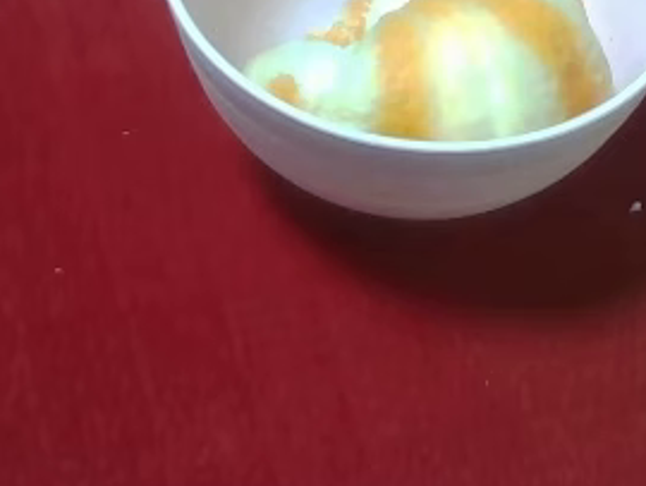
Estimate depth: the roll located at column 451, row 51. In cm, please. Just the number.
37.3
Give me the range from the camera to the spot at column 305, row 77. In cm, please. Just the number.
39.4
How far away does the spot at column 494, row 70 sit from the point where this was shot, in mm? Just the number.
370
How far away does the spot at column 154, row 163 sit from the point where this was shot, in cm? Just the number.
42.3
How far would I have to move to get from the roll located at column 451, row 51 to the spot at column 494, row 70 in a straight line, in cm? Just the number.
1.2
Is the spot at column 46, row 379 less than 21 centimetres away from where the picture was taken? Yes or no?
No
